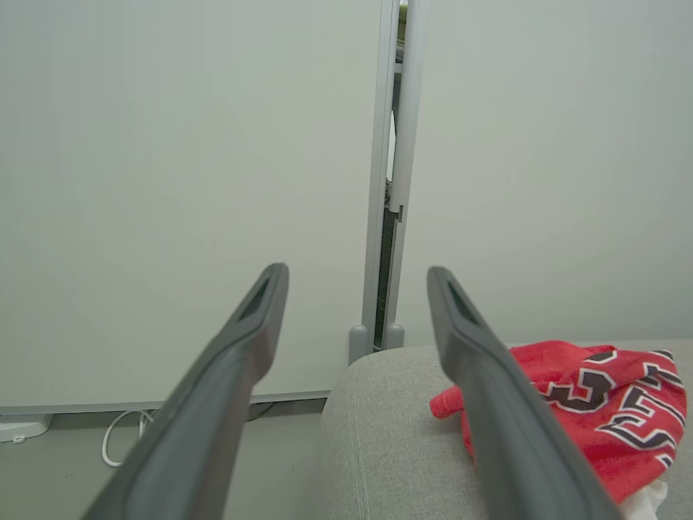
Q1. Which is the closer of the two, the spot at pixel (593, 300) or the spot at pixel (177, 217)?
A1. the spot at pixel (177, 217)

Q2. What's the distance between the spot at pixel (320, 323) and the spot at pixel (296, 110)?
A2. 41.9 centimeters

Q3. Checking: how far is the spot at pixel (386, 347) from my camera right now?
A3. 78.8 centimeters

